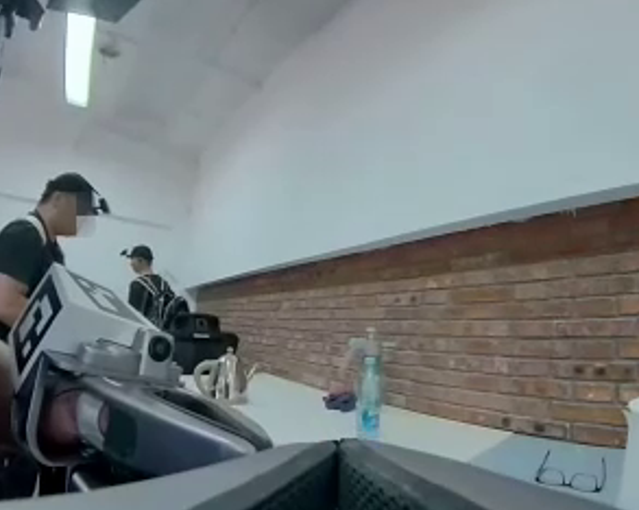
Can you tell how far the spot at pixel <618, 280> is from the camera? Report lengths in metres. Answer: 0.689 m
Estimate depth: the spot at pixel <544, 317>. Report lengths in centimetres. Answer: 84.1 cm
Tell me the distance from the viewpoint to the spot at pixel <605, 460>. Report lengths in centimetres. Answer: 53.2 cm
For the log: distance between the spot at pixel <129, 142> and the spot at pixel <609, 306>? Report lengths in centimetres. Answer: 426.2 cm
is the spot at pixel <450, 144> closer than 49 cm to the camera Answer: no
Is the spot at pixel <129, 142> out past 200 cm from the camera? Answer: yes
